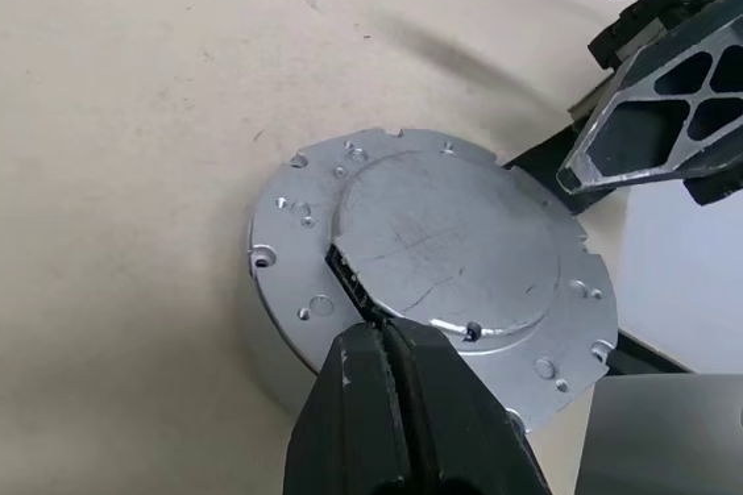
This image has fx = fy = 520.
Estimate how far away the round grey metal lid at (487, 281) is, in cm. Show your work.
Real size ≈ 8.9 cm
Edges: (252, 217), (616, 317)
Size in pixels = √((616 − 252)² + (317 − 217)²) = 377 px
Distance = focal length × real size / size in pixels = 520 × 8.9 / 377 = 12.3 cm
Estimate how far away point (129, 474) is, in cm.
10.7
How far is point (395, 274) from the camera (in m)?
0.110
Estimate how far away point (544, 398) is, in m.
0.107
